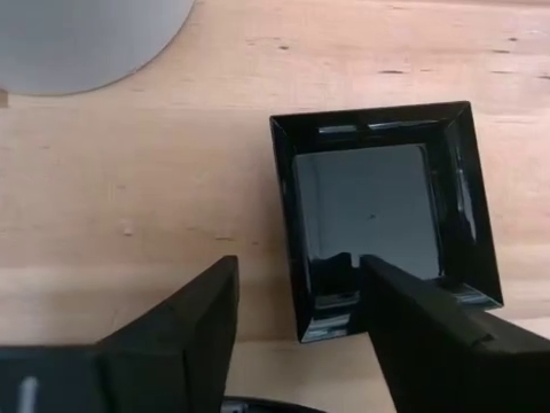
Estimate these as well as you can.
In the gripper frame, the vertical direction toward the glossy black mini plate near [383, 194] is up.
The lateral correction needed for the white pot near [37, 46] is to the left.
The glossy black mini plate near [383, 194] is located 3.5 centimetres from the end effector's fingertips.
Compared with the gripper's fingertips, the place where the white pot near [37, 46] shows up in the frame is higher.
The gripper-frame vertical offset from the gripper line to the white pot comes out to 6.2 centimetres up.
